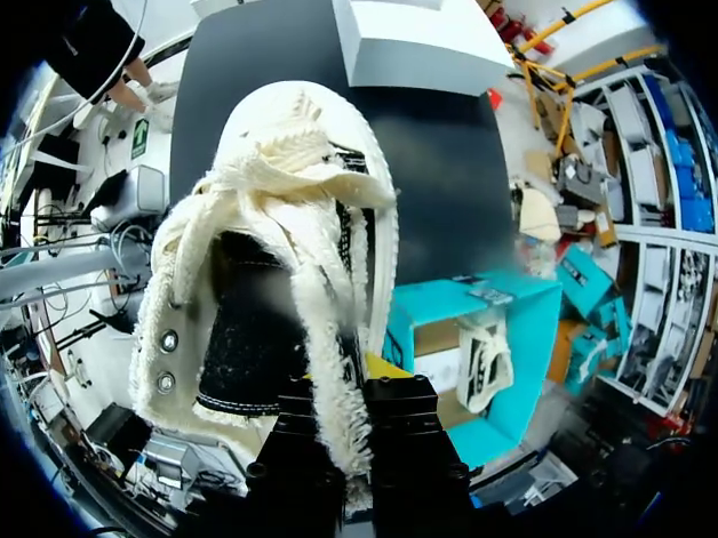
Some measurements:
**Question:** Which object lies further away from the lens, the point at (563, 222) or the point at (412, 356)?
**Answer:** The point at (563, 222)

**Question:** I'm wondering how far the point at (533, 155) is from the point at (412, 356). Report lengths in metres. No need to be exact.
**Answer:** About 1.71m

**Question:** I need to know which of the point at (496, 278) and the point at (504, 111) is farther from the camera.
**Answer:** The point at (504, 111)

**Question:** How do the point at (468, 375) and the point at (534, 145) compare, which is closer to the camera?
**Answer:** The point at (468, 375)

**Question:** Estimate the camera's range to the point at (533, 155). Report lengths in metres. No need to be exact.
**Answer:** About 1.20m

